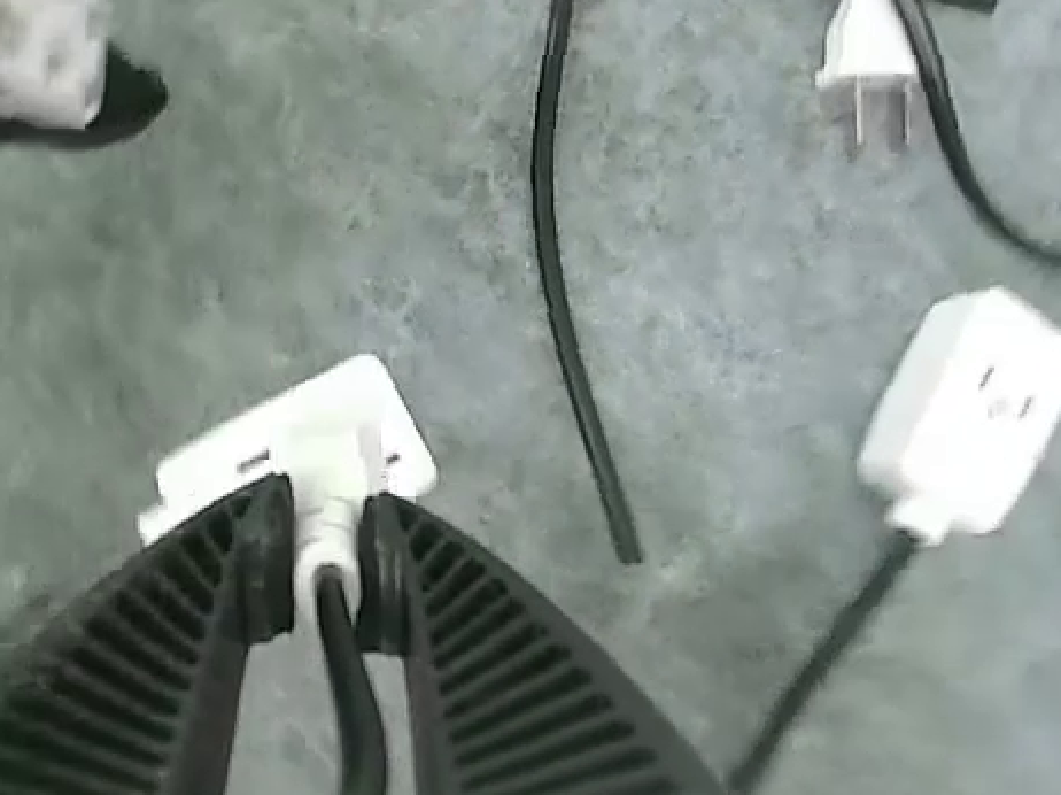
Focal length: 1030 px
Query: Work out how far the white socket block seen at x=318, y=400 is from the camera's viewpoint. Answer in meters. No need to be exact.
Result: About 0.20 m.
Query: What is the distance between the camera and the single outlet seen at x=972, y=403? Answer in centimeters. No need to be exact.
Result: About 23 cm.
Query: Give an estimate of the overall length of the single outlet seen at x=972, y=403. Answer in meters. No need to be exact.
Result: About 0.06 m.
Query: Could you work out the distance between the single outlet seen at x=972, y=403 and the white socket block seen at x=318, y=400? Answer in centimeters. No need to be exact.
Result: About 15 cm.
